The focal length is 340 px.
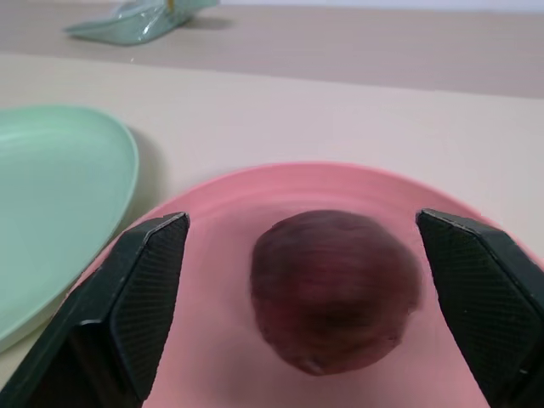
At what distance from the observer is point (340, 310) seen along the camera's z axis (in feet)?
0.33

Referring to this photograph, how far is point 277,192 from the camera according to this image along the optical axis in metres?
0.18

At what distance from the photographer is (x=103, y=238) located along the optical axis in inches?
6.65

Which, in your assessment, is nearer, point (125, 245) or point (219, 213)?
point (125, 245)

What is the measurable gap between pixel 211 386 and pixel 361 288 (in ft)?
0.19

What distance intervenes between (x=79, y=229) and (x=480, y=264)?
0.18 m

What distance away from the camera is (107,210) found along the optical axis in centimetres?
18.5

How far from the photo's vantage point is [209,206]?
180mm

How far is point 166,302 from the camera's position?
0.262 ft

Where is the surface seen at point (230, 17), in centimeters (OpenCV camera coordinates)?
(-4.8, -23.8, 42.5)

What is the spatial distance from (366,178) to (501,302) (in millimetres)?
113

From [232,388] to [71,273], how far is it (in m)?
0.10

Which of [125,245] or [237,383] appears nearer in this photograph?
[125,245]

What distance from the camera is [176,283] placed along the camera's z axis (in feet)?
0.29

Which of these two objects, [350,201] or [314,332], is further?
[350,201]

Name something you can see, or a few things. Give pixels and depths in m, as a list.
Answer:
- dark red round toy fruit (333, 288): 0.103 m

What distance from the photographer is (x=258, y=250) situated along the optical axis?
12.5cm

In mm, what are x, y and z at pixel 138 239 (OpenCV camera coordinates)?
(-29, 8, 74)
